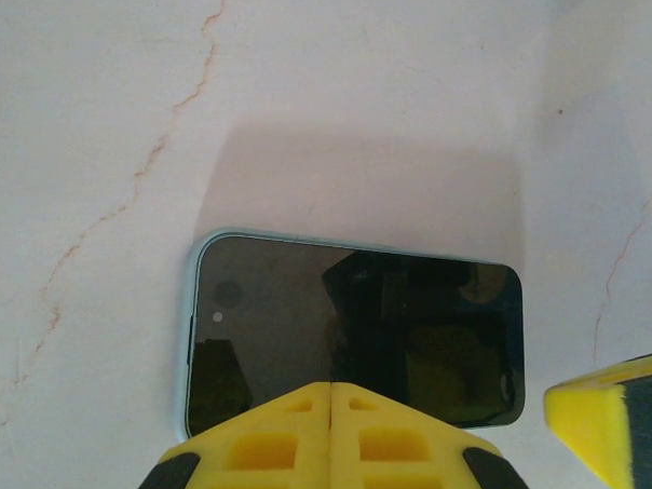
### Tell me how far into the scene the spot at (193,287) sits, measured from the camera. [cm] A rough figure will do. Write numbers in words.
Fifteen centimetres.

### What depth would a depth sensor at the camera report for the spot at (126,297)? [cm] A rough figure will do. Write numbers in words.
Fourteen centimetres.

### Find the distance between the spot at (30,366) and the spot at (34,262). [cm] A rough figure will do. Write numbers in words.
Three centimetres.

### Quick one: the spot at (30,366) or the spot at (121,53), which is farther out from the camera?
The spot at (121,53).

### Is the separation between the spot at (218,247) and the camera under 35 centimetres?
Yes.

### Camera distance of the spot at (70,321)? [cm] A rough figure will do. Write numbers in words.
Thirteen centimetres.

